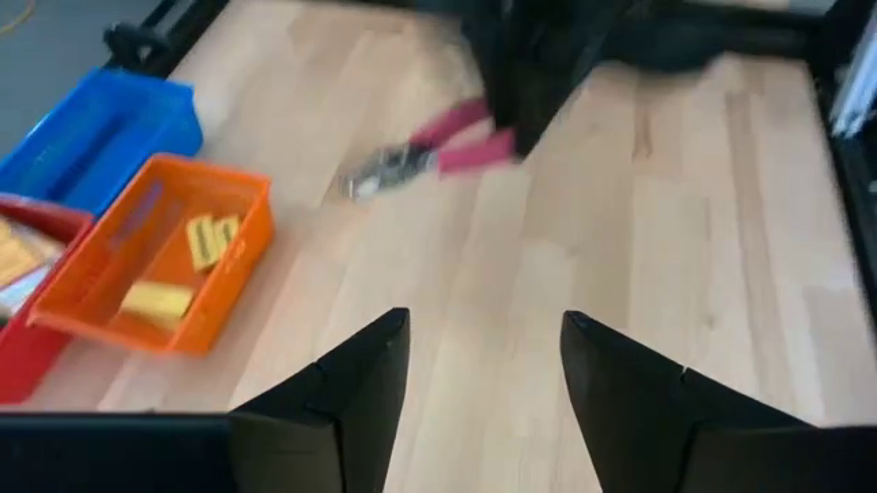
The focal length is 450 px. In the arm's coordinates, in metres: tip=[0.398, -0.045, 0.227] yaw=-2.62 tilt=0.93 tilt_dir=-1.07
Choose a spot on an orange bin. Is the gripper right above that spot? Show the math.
Orange bin: at (181, 189)
Spot straight below the gripper: (452, 466)
Offset right in the image ≈ -0.240 m
Offset up in the image ≈ 0.220 m
Image right, in the arm's axes = (cos(yaw), sin(yaw)) = (cos(-2.62), sin(-2.62)) = (-0.867, -0.498)
Image up, in the arm's axes = (-sin(yaw), cos(yaw)) = (0.498, -0.867)
Move = offset right × image right + offset up × image up = -0.240 × (-0.867, -0.498) + 0.220 × (0.498, -0.867) = (0.318, -0.071) m
New position = tip + move = (0.398, -0.045) + (0.318, -0.071) = (0.716, -0.116) m
Length of the move = √(0.318² + (-0.071)²) = 0.326 m
Lined up (within 0.02 m)? 0.326 ≥ 0.02, so no
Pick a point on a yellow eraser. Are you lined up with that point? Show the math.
Yellow eraser: at (206, 252)
Spot straight below the gripper: (452, 466)
Offset right in the image ≈ -0.209 m
Offset up in the image ≈ 0.164 m
Image right, in the arm's axes = (cos(yaw), sin(yaw)) = (cos(-2.62), sin(-2.62)) = (-0.867, -0.498)
Image up, in the arm's axes = (-sin(yaw), cos(yaw)) = (0.498, -0.867)
Move = offset right × image right + offset up × image up = -0.209 × (-0.867, -0.498) + 0.164 × (0.498, -0.867) = (0.263, -0.038) m
New position = tip + move = (0.398, -0.045) + (0.263, -0.038) = (0.661, -0.083) m
Length of the move = √(0.263² + (-0.038)²) = 0.266 m
Lined up (within 0.02 m)? 0.266 ≥ 0.02, so no
